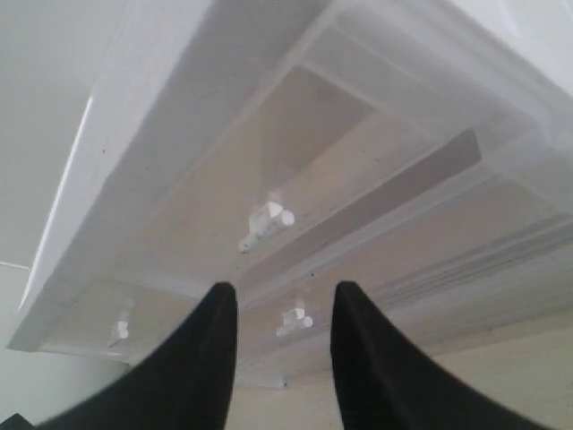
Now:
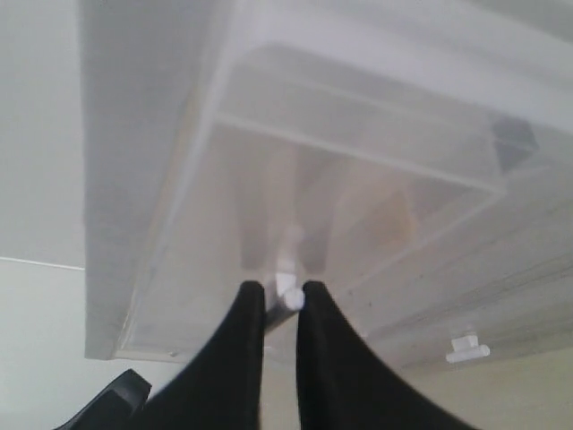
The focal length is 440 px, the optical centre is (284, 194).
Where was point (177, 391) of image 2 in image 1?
on the gripper
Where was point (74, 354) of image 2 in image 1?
out of view
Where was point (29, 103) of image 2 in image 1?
out of view
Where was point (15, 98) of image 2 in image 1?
out of view
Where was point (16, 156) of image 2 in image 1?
out of view
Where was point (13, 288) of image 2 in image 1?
out of view
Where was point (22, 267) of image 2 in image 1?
out of view
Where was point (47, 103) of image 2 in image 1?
out of view
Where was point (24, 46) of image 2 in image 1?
out of view
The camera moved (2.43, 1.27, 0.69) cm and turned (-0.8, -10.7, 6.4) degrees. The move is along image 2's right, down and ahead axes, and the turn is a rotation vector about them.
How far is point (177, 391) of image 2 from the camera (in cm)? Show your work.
In image 1: it moves with the camera, so can't triangulate
Estimated depth ~ 6.9 cm
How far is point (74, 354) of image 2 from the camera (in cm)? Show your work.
In image 1: out of view, so can't triangulate
Estimated depth ~ 74.9 cm
